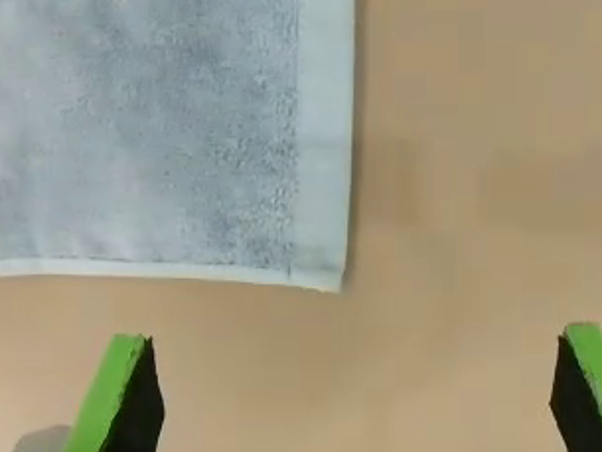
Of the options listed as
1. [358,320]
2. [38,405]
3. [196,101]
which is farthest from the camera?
[38,405]

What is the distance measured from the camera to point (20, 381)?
291 mm

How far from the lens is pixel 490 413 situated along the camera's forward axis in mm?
272

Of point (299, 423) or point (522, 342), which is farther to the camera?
point (299, 423)

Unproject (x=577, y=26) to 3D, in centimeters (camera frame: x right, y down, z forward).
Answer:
(9.2, -6.6, 22.0)

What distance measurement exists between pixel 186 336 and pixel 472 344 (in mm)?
109

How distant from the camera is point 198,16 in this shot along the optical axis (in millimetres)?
232

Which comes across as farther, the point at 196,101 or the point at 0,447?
the point at 0,447

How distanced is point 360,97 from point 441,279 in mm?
72

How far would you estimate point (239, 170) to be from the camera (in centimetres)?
24.8

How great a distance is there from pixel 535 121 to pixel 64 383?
0.214 metres

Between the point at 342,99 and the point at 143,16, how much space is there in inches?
2.92

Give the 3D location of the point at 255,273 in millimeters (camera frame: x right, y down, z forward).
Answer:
(-17, 17, 261)

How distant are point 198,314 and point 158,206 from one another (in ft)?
0.146

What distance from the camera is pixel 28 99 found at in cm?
24.8

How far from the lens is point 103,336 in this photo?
27.8cm

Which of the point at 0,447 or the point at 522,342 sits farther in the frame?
the point at 0,447

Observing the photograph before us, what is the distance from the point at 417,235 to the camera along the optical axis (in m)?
0.250

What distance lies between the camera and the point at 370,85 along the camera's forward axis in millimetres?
235

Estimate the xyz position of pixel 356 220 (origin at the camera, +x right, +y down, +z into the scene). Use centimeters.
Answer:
(1.9, -0.2, 25.0)

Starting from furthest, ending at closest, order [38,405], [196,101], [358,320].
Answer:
[38,405] > [358,320] > [196,101]

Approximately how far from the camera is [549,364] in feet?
0.860

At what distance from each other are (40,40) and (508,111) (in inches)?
6.56
